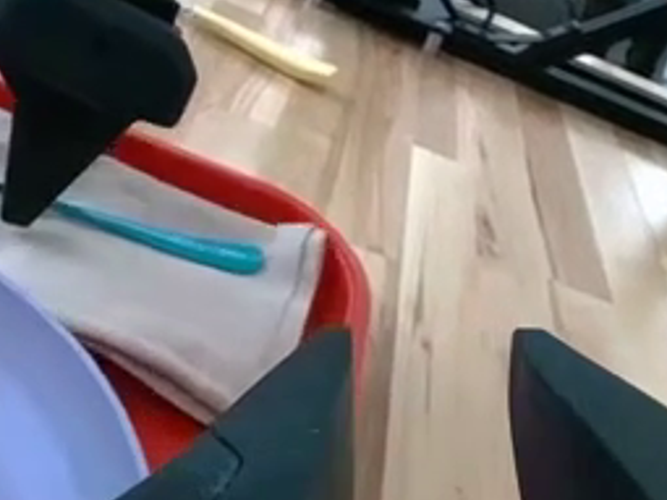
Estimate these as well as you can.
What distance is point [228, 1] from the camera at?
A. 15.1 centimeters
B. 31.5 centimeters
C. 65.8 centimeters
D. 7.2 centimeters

C.

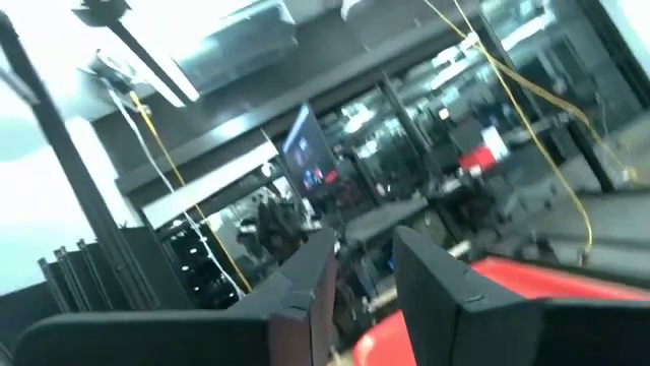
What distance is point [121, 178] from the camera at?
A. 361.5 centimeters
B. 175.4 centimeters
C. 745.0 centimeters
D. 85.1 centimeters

A.

